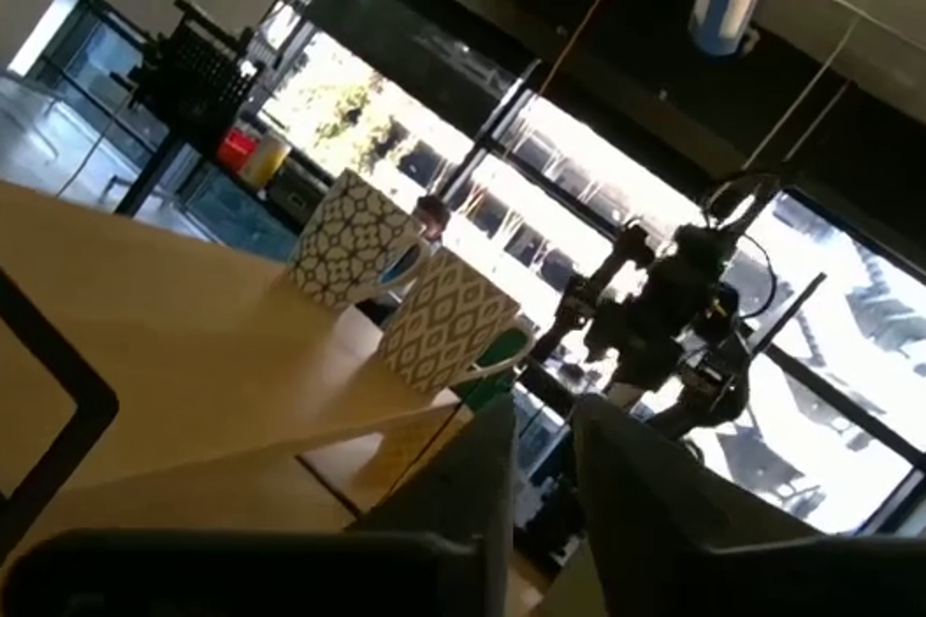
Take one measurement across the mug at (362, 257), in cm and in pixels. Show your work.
Physical size ≈ 9.5 cm
Edges: (311, 218), (399, 285)
Size in pixels = √((399 − 311)² + (285 − 218)²) = 111 px
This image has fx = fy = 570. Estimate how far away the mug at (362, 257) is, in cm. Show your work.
Distance from the camera = focal length × physical size / size in pixels = 570 × 9.5 / 111 = 48.8 cm
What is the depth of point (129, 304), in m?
0.257
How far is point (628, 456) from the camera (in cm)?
7.8
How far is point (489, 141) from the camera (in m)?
3.260
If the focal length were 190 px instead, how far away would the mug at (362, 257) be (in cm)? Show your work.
Distance from the camera = focal length × physical size / size in pixels = 190 × 9.5 / 111 = 16.3 cm
